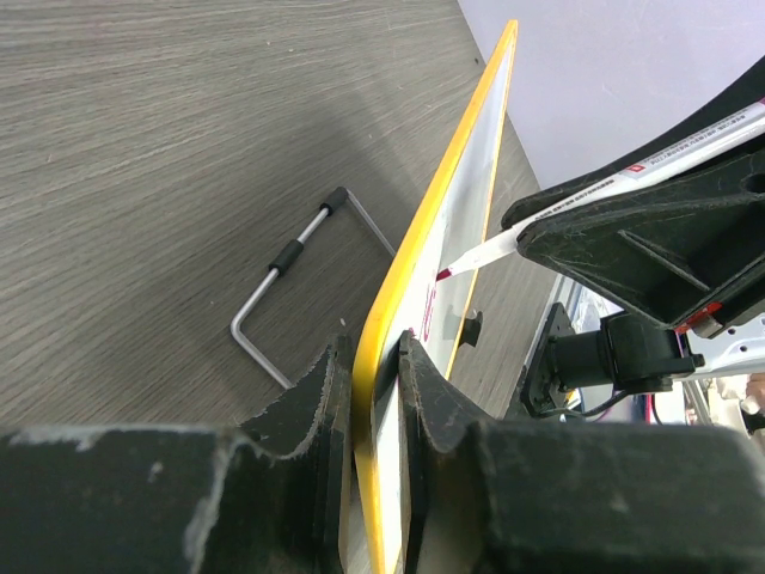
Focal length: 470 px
Would the gripper still be short of the marker located at column 742, row 126 after advancing 10 centimeters in the direction it points? Write 1 for yes and 0 for no.

0

Need the left-right offset of the marker located at column 742, row 126 wrt the fingertips. I need it in centimeters.

right by 12.7 centimeters

